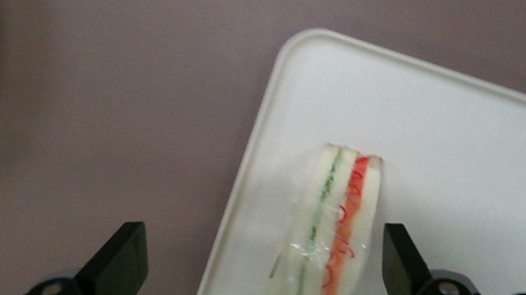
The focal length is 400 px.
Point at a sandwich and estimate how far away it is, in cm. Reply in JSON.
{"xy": [326, 249], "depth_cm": 26.5}
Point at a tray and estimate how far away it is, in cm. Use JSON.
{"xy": [463, 157], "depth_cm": 31.4}
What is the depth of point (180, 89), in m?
0.340
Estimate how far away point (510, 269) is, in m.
0.309
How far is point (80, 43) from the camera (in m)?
0.349
